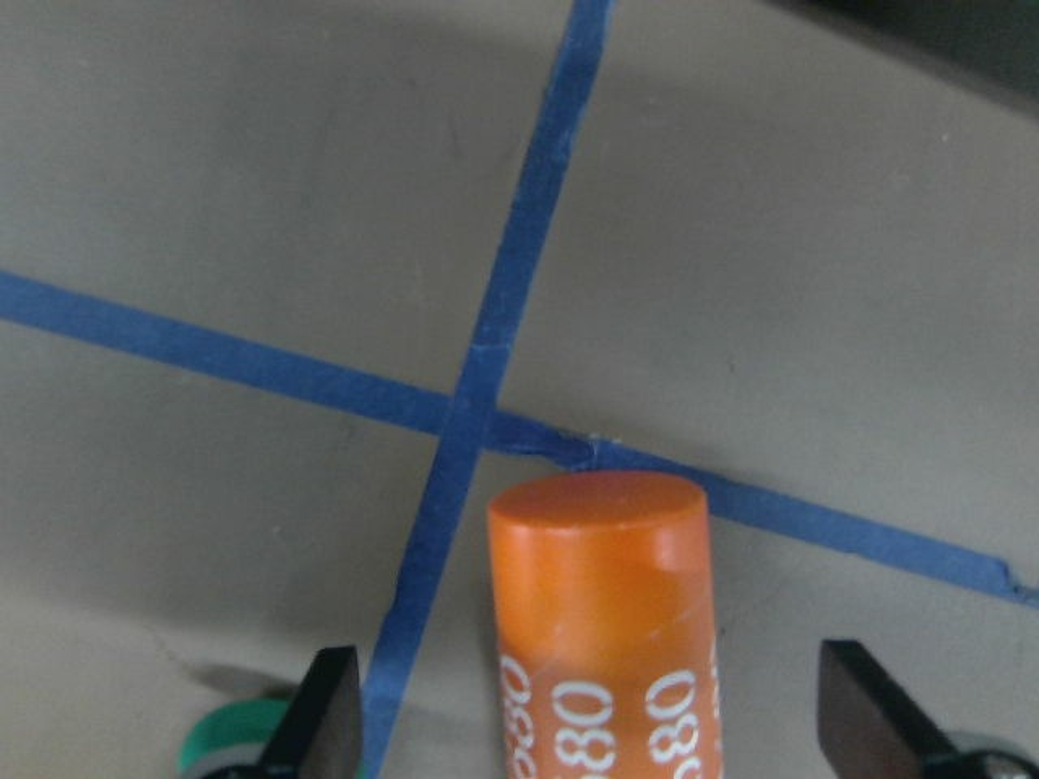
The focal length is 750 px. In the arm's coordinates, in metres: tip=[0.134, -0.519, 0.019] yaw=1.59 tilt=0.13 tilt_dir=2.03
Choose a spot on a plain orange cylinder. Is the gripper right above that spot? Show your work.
Plain orange cylinder: pixel (601, 555)
Where the gripper would land: (582, 662)
Offset right in the picture ≈ 0.001 m
Offset up in the picture ≈ 0.028 m
Picture right, in the arm's axes = (cos(yaw), sin(yaw)) = (cos(1.59), sin(1.59)) = (-0.019, 1.000)
Picture up, in the arm's axes = (-sin(yaw), cos(yaw)) = (-1.000, -0.019)
Move = offset right · picture right + offset up · picture up = 0.001 · (-0.019, 1.000) + 0.028 · (-1.000, -0.019) = (-0.028, 0.000) m
New position = tip + move = (0.134, -0.519) + (-0.028, 0.000) = (0.106, -0.519) m
Distance to move = √((-0.028)² + 0.000²) = 0.028 m
Lined up (within 0.02 m)? 0.028 ≥ 0.02, so no
